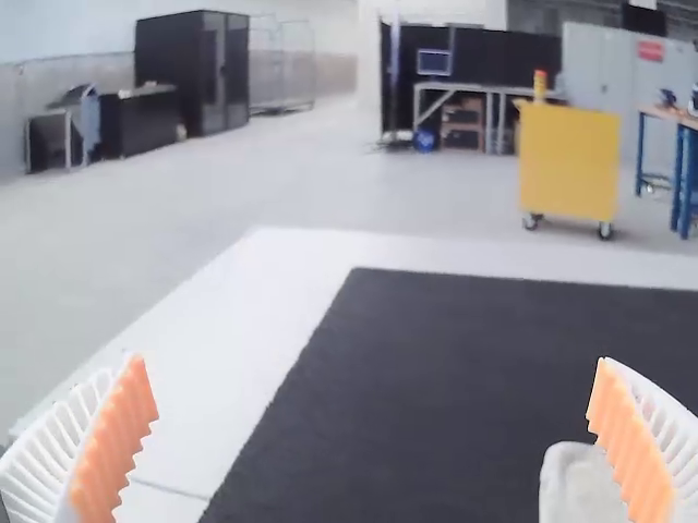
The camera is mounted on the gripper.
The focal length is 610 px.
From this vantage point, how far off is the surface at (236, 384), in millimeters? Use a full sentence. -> Along the camera's viewing axis, the surface at (236, 384) is 605 millimeters out.
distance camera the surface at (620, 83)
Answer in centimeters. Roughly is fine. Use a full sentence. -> Looking through the camera, the surface at (620, 83) is about 614 centimeters away.
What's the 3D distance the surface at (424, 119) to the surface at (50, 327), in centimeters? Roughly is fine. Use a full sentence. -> Measured point to point, the surface at (424, 119) and the surface at (50, 327) are 535 centimeters apart.
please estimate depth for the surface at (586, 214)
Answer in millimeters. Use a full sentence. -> The surface at (586, 214) has a depth from the camera of 3872 millimeters.
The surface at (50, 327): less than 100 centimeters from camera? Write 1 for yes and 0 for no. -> 0
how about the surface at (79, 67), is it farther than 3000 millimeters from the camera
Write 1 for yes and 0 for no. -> 1
